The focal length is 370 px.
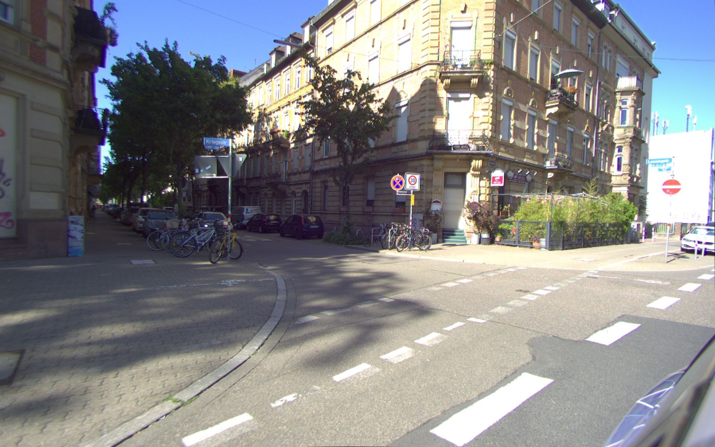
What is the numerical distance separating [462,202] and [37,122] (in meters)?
17.2

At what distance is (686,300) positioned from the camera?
6.98m

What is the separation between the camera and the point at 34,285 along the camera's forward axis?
20.1ft

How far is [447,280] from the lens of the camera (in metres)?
8.60

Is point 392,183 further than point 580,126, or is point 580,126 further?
point 580,126

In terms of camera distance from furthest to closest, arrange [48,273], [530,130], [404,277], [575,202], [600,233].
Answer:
1. [530,130]
2. [600,233]
3. [575,202]
4. [404,277]
5. [48,273]

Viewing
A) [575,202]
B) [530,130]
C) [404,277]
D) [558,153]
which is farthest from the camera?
[558,153]

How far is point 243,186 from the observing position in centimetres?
4151

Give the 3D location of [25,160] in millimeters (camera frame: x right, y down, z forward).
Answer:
(-7803, -1348, 8809)

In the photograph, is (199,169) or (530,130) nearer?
(199,169)

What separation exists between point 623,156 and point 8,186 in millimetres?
39578

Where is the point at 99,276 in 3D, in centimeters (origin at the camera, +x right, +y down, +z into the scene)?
(-491, 107, 716)

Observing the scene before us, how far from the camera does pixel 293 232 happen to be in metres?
22.2

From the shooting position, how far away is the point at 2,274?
22.2 ft

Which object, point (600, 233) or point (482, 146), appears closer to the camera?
point (482, 146)

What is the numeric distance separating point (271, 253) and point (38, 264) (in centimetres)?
682

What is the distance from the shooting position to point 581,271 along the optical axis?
10769mm

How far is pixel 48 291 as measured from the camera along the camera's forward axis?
19.2 ft

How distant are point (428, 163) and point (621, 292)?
1246cm

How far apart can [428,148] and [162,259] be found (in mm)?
13630

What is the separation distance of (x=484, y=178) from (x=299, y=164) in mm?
17036

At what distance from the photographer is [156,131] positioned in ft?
44.9

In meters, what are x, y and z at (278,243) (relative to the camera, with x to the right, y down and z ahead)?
(-3.65, 1.15, 18.23)
